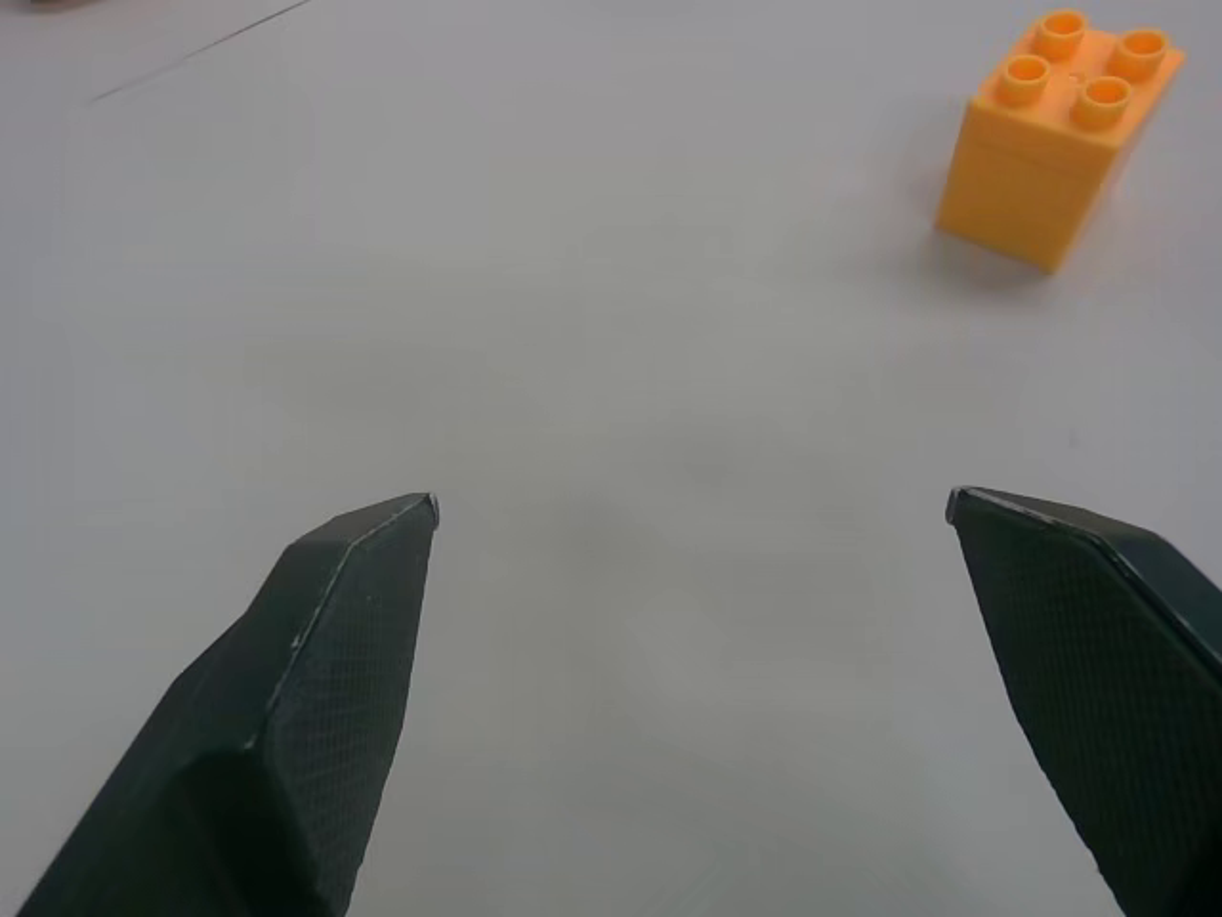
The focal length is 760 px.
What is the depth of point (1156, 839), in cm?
6.3
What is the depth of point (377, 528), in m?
0.08
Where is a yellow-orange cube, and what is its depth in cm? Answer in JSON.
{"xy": [1060, 140], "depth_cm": 15.3}
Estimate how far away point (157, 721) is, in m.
0.06
